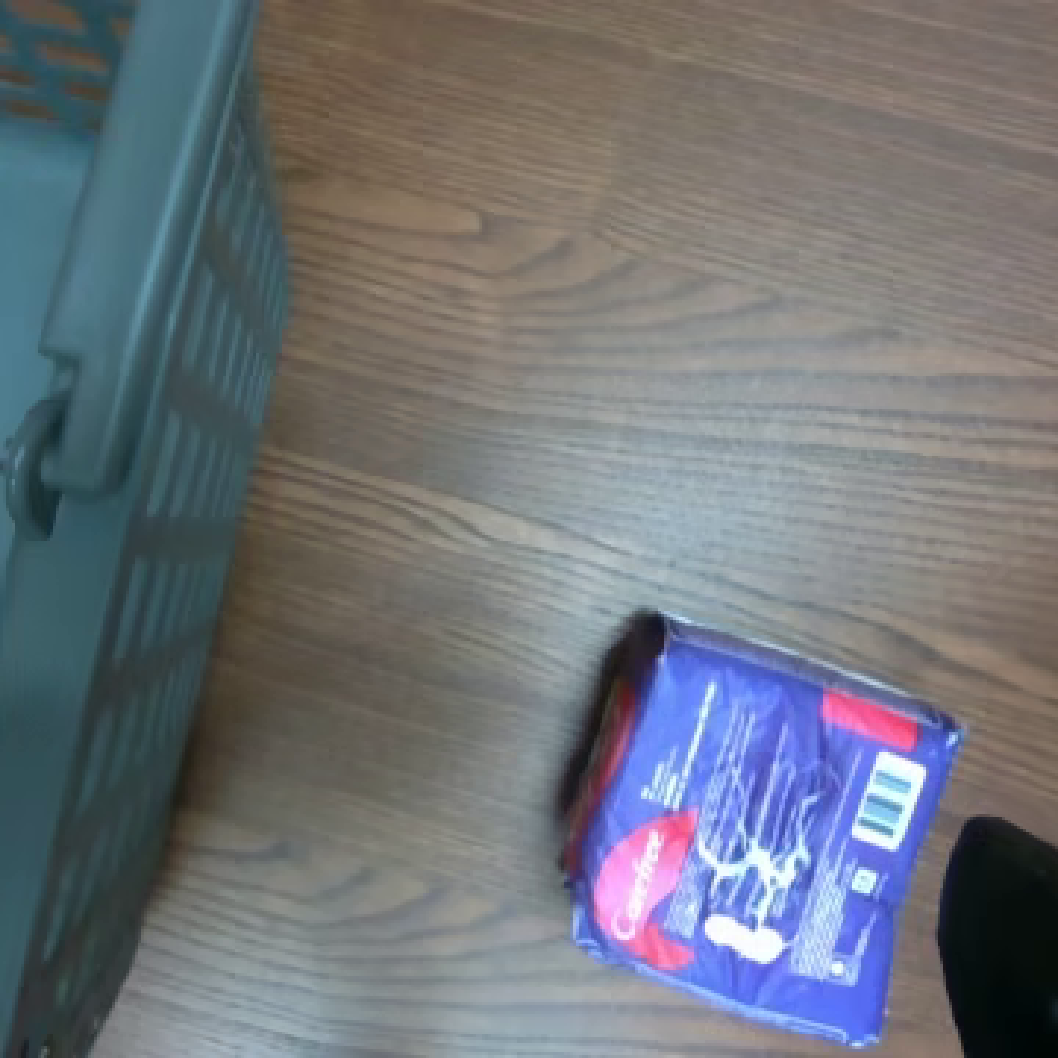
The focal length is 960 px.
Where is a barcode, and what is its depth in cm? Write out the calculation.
Pixel: (897, 780)
Edge pixels: (872, 845), (904, 760)
Apparent span = sqrt((904 - 872)^2 + (845 - 760)^2) = 91 px
Real span: about 3.3 cm
Depth = focal length * real span / apparent span = 960 * 3.3 / 91 = 34.8 cm
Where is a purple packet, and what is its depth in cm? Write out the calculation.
Pixel: (771, 765)
Edge pixels: (706, 997), (802, 660)
Apparent span = sqrt((802 - 706)^2 + (997 - 660)^2) = 350 px
Real span: about 12.8 cm
Depth = focal length * real span / apparent span = 960 * 12.8 / 350 = 35.1 cm
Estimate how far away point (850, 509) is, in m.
0.407
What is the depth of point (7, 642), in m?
0.176
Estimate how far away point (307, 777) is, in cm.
41.1
